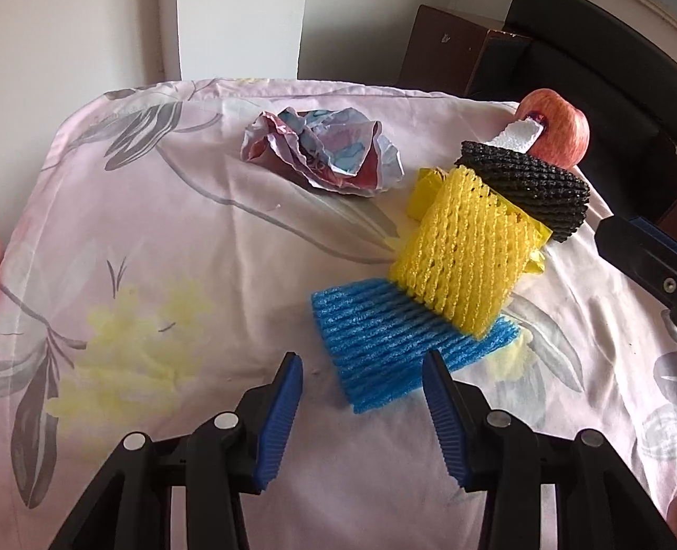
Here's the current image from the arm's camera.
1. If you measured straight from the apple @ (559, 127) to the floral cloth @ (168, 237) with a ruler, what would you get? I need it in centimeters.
roughly 31.3 cm
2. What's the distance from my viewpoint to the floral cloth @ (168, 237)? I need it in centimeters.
roughly 16.2 cm
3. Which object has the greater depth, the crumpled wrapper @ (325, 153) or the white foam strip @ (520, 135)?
the white foam strip
